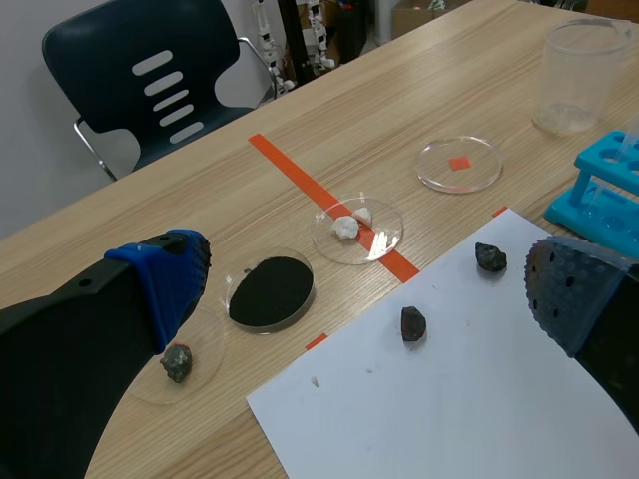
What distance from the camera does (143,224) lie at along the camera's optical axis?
45.6 cm

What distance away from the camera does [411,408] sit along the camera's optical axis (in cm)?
27.3

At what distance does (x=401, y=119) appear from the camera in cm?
50.0

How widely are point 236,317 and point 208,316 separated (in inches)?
1.15

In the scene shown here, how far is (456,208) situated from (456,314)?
121 millimetres

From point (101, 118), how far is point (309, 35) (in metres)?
1.186

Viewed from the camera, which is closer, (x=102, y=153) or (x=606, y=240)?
(x=606, y=240)

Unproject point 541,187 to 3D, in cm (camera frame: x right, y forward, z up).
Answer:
(21.6, 38.5, 5.9)

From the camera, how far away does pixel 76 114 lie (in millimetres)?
1140

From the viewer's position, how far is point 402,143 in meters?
0.469

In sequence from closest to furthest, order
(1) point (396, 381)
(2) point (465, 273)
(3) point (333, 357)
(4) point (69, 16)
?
(1) point (396, 381) → (3) point (333, 357) → (2) point (465, 273) → (4) point (69, 16)

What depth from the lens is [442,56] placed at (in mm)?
586

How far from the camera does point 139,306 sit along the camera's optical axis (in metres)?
0.091

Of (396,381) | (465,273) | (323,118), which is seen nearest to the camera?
(396,381)

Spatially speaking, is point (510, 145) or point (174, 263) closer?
point (174, 263)

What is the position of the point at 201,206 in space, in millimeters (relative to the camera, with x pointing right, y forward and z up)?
(-142, 458, 47)

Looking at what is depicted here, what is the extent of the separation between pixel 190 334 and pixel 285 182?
0.672 ft

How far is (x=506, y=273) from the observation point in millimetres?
329

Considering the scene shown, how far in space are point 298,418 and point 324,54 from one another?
6.125 ft

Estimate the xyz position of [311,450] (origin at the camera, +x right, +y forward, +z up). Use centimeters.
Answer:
(-0.8, 26.7, -14.0)

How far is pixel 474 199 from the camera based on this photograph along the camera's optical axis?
0.390 m

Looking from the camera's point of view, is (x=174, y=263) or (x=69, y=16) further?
(x=69, y=16)
